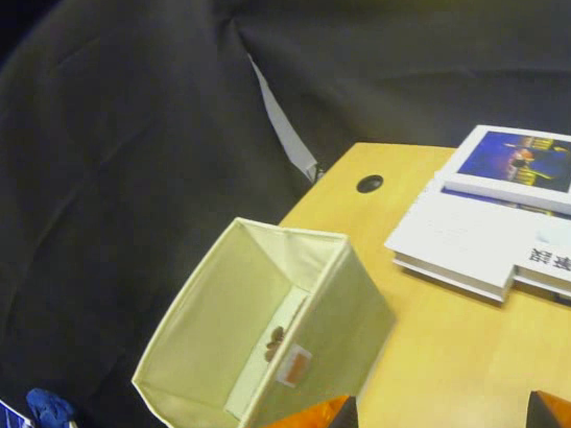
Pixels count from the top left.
The camera sees the surface at column 397, row 253 at a depth of 400 mm.
The camera sees the pale fabric storage box at column 257, row 336 at a depth of 485 mm.
The camera sees the smooth wooden table at column 477, row 378 at a depth of 278 mm.
The camera sees the surface at column 305, row 313 at a depth of 270 mm.
The camera sees the surface at column 388, row 242 at a depth of 407 mm.
